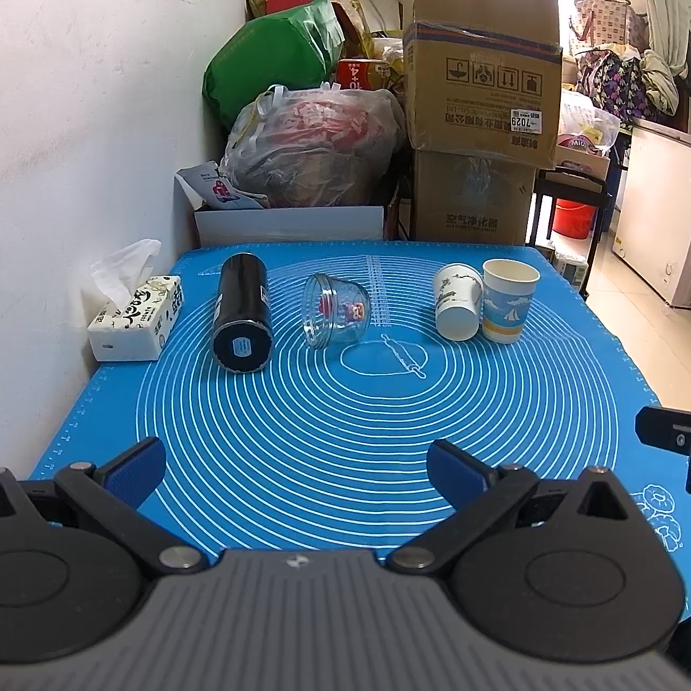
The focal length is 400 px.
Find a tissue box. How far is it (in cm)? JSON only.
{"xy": [133, 334], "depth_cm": 43.5}
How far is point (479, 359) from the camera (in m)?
0.420
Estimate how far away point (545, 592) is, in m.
0.044
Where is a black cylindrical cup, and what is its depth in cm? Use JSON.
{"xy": [242, 342], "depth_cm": 41.0}
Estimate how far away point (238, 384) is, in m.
0.418
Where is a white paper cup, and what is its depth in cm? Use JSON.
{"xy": [457, 284], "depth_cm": 44.4}
